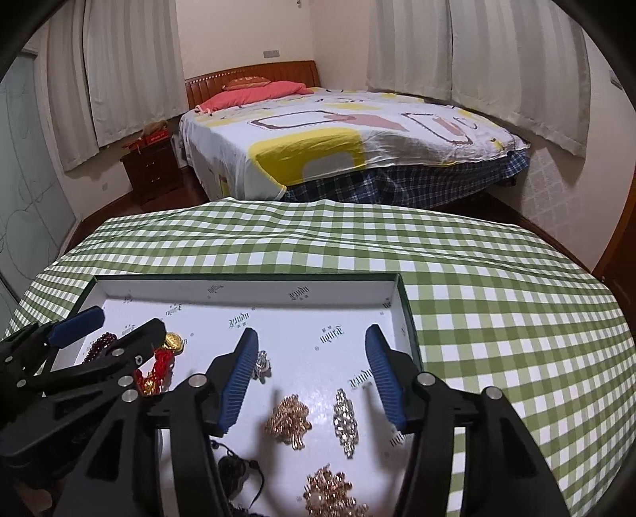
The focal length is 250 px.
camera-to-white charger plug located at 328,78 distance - no white charger plug in view
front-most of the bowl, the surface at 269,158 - not in view
gold filigree brooch (x, y) - 288,422
range to the bed located at 358,135 - 40.6 centimetres
depth of the long rhinestone brooch - 13.2 centimetres
the surface at 458,298 observed depth - 18.9 centimetres
